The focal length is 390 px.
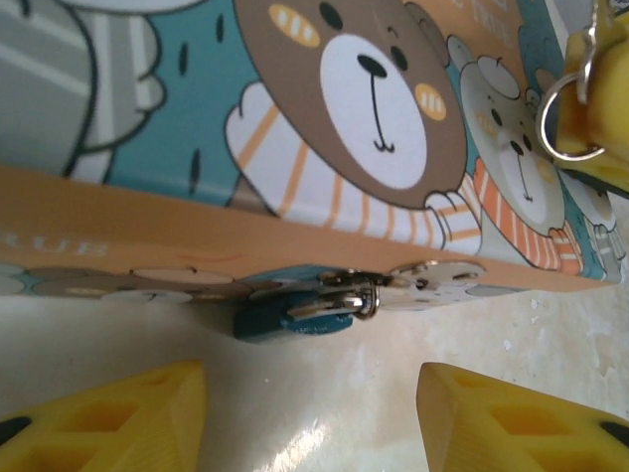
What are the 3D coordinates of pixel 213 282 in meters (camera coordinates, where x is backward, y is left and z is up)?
(-0.080, 0.021, -0.010)

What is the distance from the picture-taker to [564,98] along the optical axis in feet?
0.247

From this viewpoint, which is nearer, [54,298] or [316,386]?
[54,298]

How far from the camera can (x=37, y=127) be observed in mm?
32

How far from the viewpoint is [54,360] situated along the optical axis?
0.279 ft

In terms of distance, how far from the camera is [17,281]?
70mm

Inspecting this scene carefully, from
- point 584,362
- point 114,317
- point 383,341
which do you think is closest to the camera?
point 114,317

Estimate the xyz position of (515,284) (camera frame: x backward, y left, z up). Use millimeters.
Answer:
(-96, -49, -12)

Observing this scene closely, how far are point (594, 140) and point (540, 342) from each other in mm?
189

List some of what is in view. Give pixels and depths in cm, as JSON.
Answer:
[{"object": "padlock", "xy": [280, 321], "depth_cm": 9.3}, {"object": "tin", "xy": [145, 222], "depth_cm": 4.5}, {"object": "table", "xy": [584, 325], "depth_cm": 27.2}]

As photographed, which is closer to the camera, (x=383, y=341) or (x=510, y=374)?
(x=383, y=341)

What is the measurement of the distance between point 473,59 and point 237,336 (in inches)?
3.66

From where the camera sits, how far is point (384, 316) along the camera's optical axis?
0.502ft

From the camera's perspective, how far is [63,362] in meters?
0.086

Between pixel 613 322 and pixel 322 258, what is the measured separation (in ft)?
1.131

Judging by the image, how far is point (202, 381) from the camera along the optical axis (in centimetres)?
9.0

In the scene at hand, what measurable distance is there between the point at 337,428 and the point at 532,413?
0.070 meters

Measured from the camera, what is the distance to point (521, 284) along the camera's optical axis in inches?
3.82
